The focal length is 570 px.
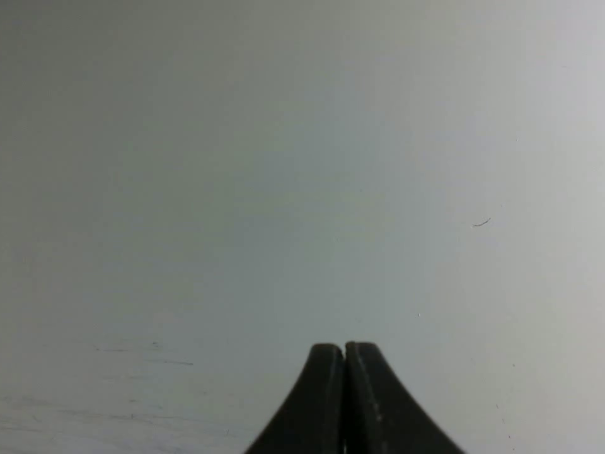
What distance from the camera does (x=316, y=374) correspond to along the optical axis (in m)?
0.105

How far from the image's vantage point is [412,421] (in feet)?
0.278

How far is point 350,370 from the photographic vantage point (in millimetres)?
105

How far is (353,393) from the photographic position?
9.7 centimetres

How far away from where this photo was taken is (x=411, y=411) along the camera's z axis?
0.086m

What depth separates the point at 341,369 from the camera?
0.106 metres
